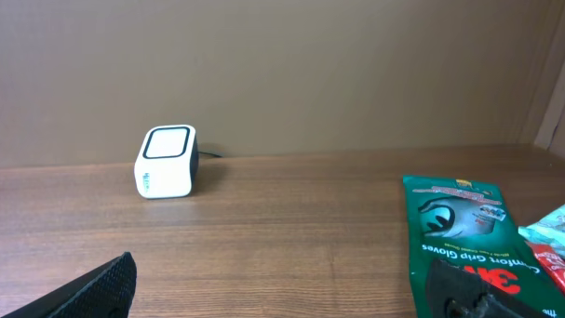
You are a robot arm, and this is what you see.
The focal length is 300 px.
Estimate how far the point at x=478, y=141 lies from the point at x=459, y=23 in the physical scene. Reply in plain English.
The distance from the point at x=459, y=23 to the point at x=478, y=141 is 0.247 m.
Estimate how far the point at x=167, y=181 lies from the point at x=191, y=244 in the physical scene. Reply in plain English.
The distance from the point at x=191, y=244 to the point at x=167, y=181 is 0.137 m.
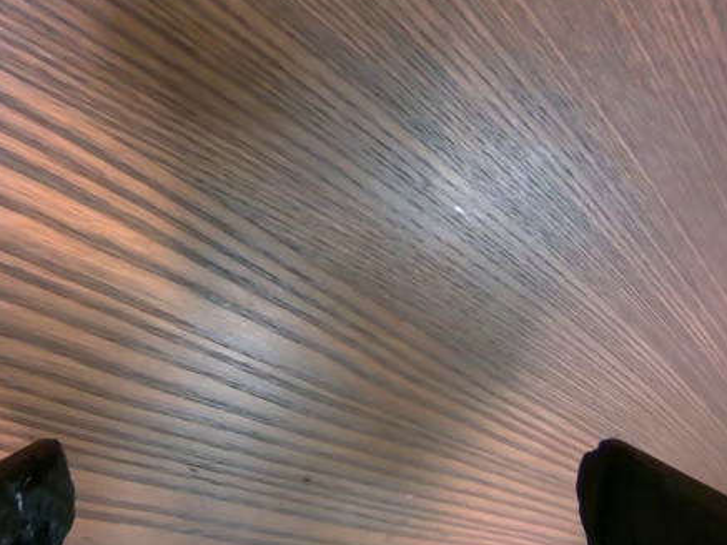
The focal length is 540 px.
Estimate how far the point at x=604, y=304 lies from the point at x=210, y=289 in the physical scene. Reply in plain English.
The distance from the point at x=210, y=289 to the point at x=604, y=304 is 0.135 m.
Estimate how far the point at x=232, y=188 lies from the point at x=498, y=122 in the physical scene. Reply in plain English.
The distance from the point at x=498, y=122 to the point at x=232, y=188 is 0.063 m.
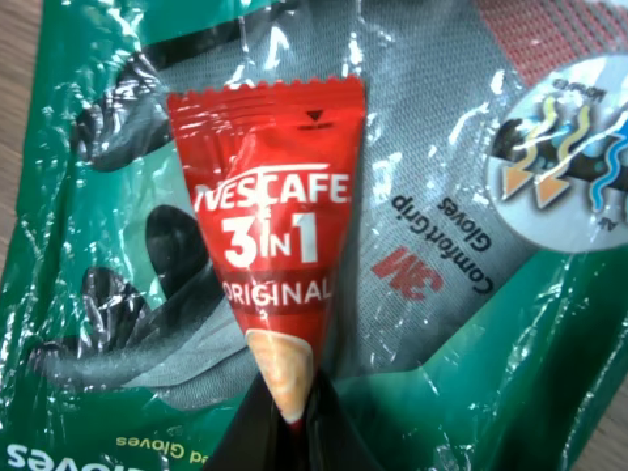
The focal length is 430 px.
Estimate how far the point at x=166, y=228 lies from the point at x=510, y=190 in the physical scene. Reply in plain English.
The distance from the point at x=510, y=190 to the point at x=166, y=228 is 0.072 m.
Estimate how far the point at x=209, y=110 lies from the point at x=90, y=68 in the physical scene. Reply in plain English.
The distance from the point at x=90, y=68 to the point at x=209, y=110 is 0.037 m.
